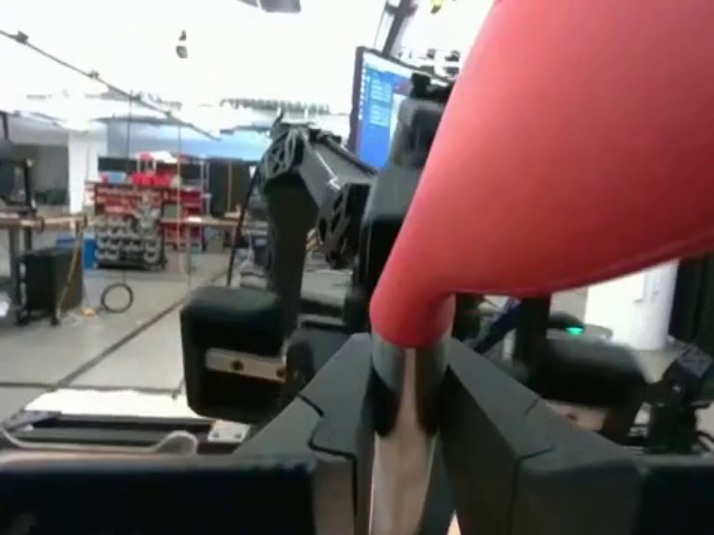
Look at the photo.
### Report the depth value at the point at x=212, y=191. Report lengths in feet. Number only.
15

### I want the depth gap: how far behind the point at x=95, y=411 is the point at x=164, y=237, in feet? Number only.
13

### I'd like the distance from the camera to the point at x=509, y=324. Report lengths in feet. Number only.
2

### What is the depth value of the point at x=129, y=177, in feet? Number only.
15

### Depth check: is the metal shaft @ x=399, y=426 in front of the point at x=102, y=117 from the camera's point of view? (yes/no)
yes

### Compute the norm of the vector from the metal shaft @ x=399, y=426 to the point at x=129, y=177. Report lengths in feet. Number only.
17

